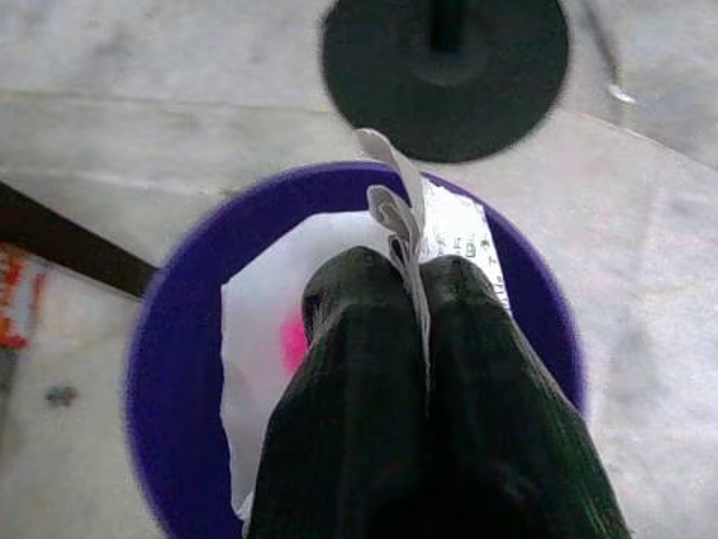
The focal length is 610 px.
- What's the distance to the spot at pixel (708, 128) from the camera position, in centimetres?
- 66.2 cm
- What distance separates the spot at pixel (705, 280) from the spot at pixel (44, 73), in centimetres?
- 79.3 cm
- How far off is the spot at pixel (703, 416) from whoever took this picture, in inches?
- 24.2 in
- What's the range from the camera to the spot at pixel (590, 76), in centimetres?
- 68.1 cm
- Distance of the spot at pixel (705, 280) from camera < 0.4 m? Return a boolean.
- False
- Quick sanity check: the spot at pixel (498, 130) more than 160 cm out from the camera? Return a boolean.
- False
